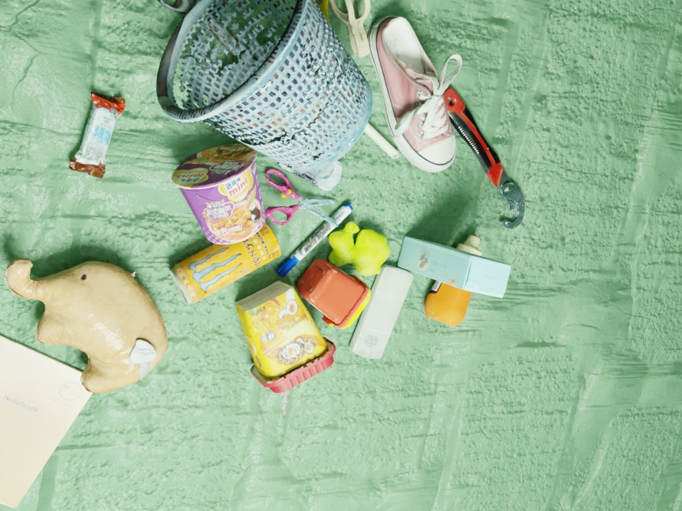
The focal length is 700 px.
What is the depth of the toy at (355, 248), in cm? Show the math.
Edge pixels: (328, 236), (385, 260)
Physical size across the view ≈ 9.3 cm
Size in pixels = √((385 − 328)² + (260 − 236)²) = 62 px
Distance = focal length × physical size ÷ size in pixels = 700 × 9.3 ÷ 62 = 105.0 cm
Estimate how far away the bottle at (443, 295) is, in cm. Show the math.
Edge pixels: (476, 236), (438, 322)
Physical size across the view ≈ 15.0 cm
Size in pixels = √((476 − 438)² + (322 − 236)²) = 94 px
Distance = focal length × physical size ÷ size in pixels = 700 × 15.0 ÷ 94 = 111.7 cm
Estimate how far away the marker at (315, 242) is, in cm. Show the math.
Edge pixels: (277, 274), (351, 204)
Physical size across the view ≈ 14.8 cm
Size in pixels = √((351 − 277)² + (274 − 204)²) = 102 px
Distance = focal length × physical size ÷ size in pixels = 700 × 14.8 ÷ 102 = 101.6 cm
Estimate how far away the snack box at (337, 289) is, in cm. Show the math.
Edge pixels: (305, 269), (360, 314)
Physical size across the view ≈ 10.2 cm
Size in pixels = √((360 − 305)² + (314 − 269)²) = 71 px
Distance = focal length × physical size ÷ size in pixels = 700 × 10.2 ÷ 71 = 100.6 cm
